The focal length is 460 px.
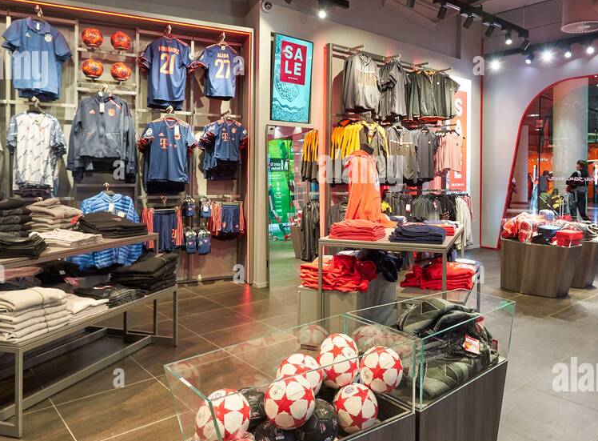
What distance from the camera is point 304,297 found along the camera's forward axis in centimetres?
378

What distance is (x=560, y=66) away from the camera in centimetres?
765

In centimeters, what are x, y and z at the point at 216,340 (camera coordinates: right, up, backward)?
(-65, -99, -399)

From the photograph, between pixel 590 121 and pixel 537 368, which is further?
pixel 590 121

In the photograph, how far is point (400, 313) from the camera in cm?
188

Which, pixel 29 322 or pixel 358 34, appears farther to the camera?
pixel 358 34

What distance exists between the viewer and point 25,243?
2.85 m

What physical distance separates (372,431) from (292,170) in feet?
16.4

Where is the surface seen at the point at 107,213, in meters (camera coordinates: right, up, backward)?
(-1.42, 0.06, -3.74)

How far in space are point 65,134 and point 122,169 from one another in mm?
737

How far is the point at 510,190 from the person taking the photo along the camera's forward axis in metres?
8.27

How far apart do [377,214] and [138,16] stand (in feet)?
12.0

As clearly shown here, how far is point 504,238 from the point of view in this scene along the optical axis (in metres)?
5.49

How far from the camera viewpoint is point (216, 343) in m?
3.91

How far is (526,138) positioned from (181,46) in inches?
242

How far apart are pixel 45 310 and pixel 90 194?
3080mm

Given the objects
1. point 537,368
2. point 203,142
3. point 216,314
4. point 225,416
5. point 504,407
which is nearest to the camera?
point 225,416

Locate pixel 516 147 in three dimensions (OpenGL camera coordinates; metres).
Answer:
(4.08, 1.37, -8.18)

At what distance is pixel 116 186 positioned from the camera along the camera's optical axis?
571cm

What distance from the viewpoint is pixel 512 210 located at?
8335 mm

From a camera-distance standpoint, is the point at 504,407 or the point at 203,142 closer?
the point at 504,407

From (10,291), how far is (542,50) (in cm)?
838

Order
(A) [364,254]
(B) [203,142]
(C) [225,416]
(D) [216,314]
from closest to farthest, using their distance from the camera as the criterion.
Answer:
(C) [225,416] < (A) [364,254] < (D) [216,314] < (B) [203,142]
